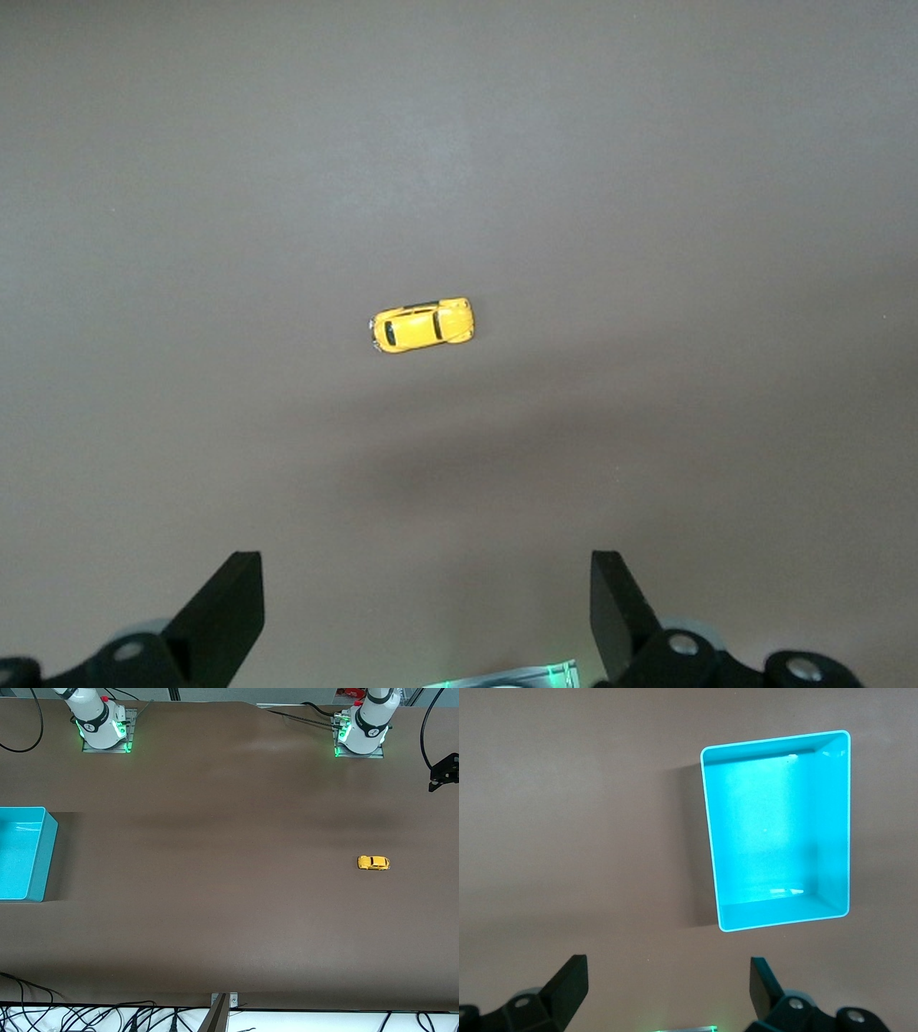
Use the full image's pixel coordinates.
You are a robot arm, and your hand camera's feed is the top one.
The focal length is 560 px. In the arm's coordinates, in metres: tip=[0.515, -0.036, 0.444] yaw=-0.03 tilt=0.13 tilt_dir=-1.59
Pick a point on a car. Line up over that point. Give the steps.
Car: pixel (420, 325)
Where the gripper would land: (451, 320)
Offset right in the image ≈ -0.033 m
Offset up in the image ≈ -0.003 m
Image right, in the arm's axes = (cos(yaw), sin(yaw)) = (cos(-0.03), sin(-0.03)) = (1.000, -0.030)
Image up, in the arm's axes = (-sin(yaw), cos(yaw)) = (0.030, 1.000)
Move = offset right * image right + offset up * image up = -0.033 * (1.000, -0.030) + (-0.003) * (0.030, 1.000) = (-0.033, -0.002) m
Goal = tip + move = (0.515, -0.036) + (-0.033, -0.002) = (0.482, -0.038) m
Length of the move = sqrt((-0.033)^2 + (-0.002)^2) = 0.033 m
Lined up already (within 0.02 m)? 0.033 >= 0.02, so no
